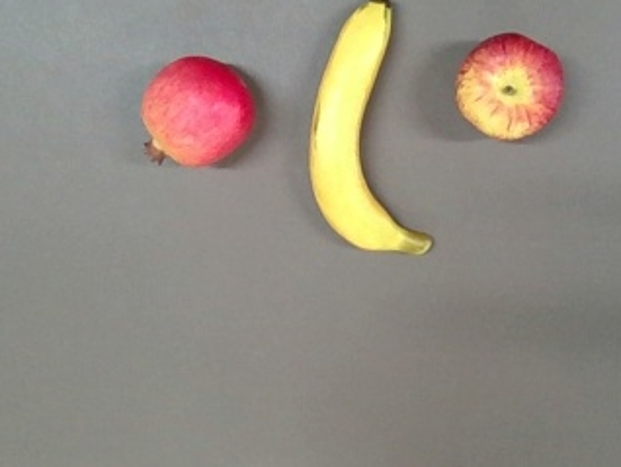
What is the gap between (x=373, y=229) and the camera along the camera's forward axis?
1.867 feet

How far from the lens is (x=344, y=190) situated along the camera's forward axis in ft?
1.830

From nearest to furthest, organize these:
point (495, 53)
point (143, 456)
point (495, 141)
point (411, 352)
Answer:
point (495, 53) → point (495, 141) → point (411, 352) → point (143, 456)

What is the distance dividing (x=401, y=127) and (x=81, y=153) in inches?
10.05

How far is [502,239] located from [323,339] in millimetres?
165

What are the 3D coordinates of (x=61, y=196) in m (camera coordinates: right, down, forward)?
(-0.200, -0.030, 0.623)

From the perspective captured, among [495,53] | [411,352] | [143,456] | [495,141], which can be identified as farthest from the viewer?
[143,456]

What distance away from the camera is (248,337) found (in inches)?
24.60

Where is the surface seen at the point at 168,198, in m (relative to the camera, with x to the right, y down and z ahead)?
(-0.112, -0.028, 0.613)

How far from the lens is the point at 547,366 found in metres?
0.599

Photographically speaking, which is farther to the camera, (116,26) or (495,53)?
(116,26)

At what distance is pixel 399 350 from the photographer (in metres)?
0.611

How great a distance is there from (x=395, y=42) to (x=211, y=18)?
0.464 feet

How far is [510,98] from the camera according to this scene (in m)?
0.505

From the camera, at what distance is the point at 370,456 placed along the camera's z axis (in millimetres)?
630

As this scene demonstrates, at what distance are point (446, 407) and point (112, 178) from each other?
32.8cm

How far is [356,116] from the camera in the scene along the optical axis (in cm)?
55.4

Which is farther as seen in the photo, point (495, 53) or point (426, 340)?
point (426, 340)

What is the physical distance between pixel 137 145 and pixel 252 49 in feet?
0.391

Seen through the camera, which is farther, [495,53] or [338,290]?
[338,290]

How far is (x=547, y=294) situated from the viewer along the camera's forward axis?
1.932 feet

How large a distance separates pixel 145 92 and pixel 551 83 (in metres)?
0.284

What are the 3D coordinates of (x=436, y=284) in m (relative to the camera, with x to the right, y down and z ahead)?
(0.101, 0.041, 0.598)
